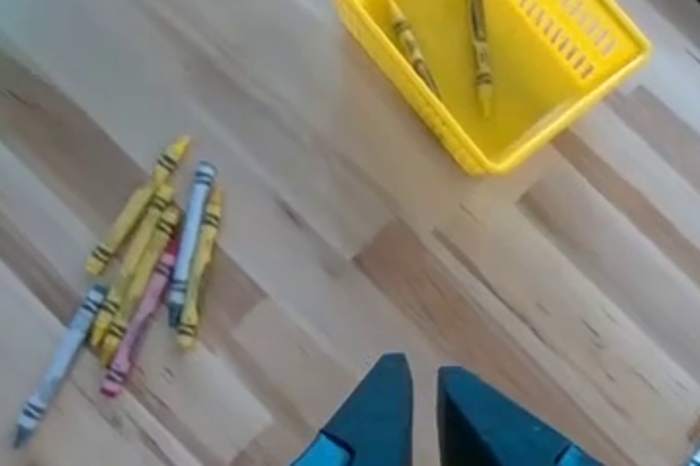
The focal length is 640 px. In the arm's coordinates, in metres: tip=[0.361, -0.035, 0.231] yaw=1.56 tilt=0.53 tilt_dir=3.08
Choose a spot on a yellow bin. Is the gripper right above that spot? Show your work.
Yellow bin: at (481, 42)
Where the gripper would land: (383, 388)
Offset right in the picture ~ 0.057 m
Offset up in the picture ~ 0.200 m
Picture right, in the arm's axes = (cos(yaw), sin(yaw)) = (cos(1.56), sin(1.56)) = (0.011, 1.000)
Picture up, in the arm's axes = (-sin(yaw), cos(yaw)) = (-1.000, 0.011)
Move = offset right * picture right + offset up * picture up = 0.057 * (0.011, 1.000) + 0.200 * (-1.000, 0.011) = (-0.199, 0.059) m
Target = tip + move = (0.361, -0.035) + (-0.199, 0.059) = (0.162, 0.024) m
Length of the move = sqrt((-0.199)**2 + 0.059**2) = 0.208 m
Lined up (within 0.02 m)? 0.208 >= 0.02, so no
